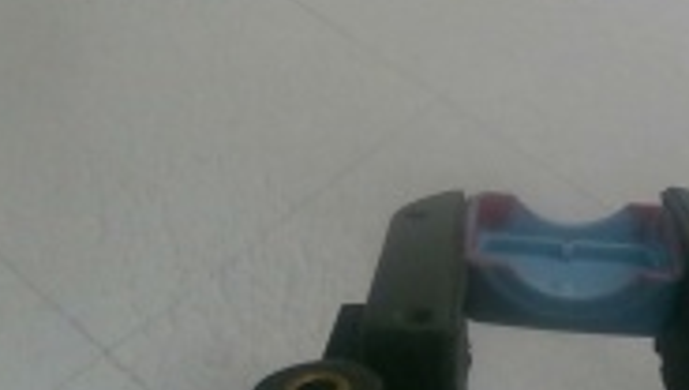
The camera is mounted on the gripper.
How far from the blue cap at (571, 271) is the spot at pixel (13, 324)? Reply in plain English.
Approximately 0.10 m.

Where along the depth axis is the spot at pixel (13, 324), counting from the camera? Reply in plain English.
The depth is 0.15 m.

Could you figure out which of the spot at pixel (278, 290) and the blue cap at (571, 271) is farther away? Reply in plain English.
The more distant is the spot at pixel (278, 290).

Looking at this photo, what's the depth of the spot at pixel (76, 31)? Reply in plain English.
About 0.19 m from the camera.

